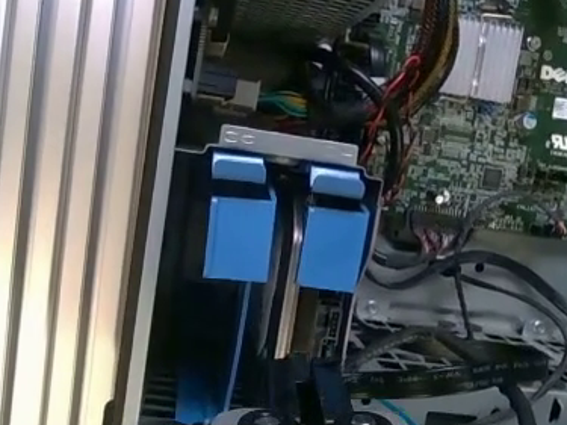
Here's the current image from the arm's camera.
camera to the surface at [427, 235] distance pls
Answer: roughly 340 millimeters
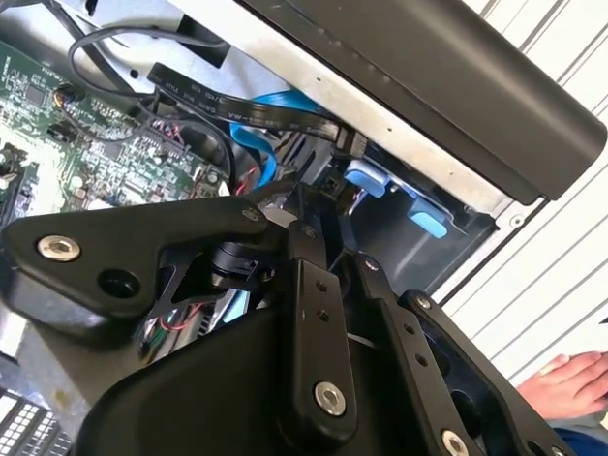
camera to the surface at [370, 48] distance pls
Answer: roughly 114 millimeters
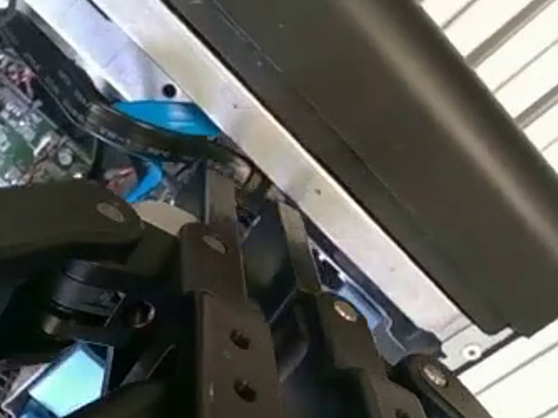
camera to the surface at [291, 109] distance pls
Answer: roughly 151 millimeters
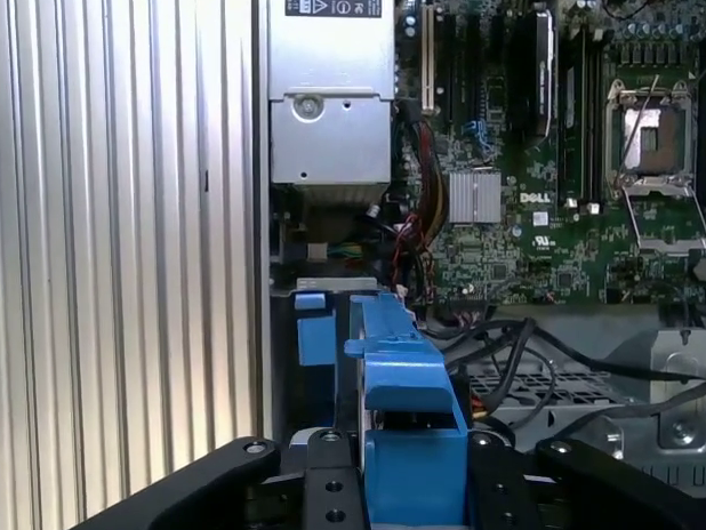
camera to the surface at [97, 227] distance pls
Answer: roughly 391 millimeters
